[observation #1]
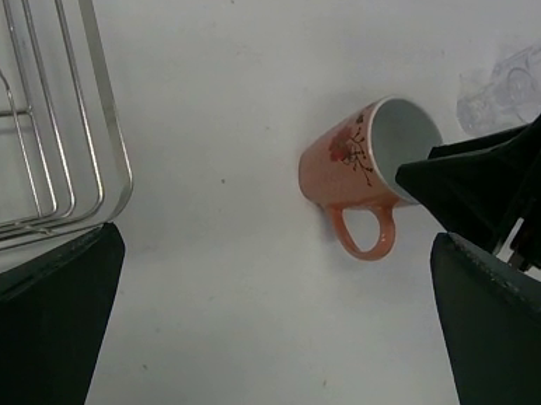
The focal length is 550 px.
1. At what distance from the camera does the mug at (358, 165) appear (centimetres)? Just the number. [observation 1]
38.1
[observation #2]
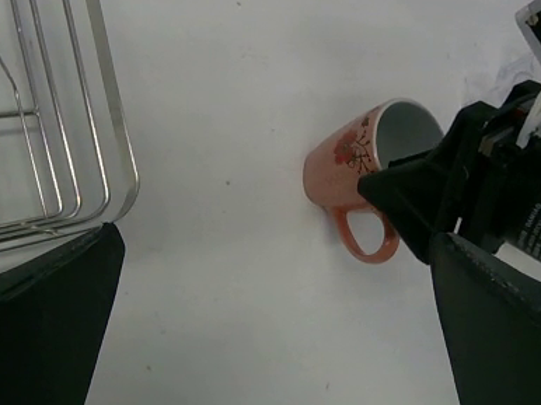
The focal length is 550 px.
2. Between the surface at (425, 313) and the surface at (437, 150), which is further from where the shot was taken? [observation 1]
surface at (425, 313)
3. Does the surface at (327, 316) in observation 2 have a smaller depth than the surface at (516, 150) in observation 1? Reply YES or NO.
NO
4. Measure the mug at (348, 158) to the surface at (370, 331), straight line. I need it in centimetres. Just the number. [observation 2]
16.4
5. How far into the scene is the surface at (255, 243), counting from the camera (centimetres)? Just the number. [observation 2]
42.6
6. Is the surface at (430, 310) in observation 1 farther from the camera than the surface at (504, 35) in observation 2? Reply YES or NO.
NO
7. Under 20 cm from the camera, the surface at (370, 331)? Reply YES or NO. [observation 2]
NO
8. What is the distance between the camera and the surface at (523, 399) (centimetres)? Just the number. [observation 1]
8.9
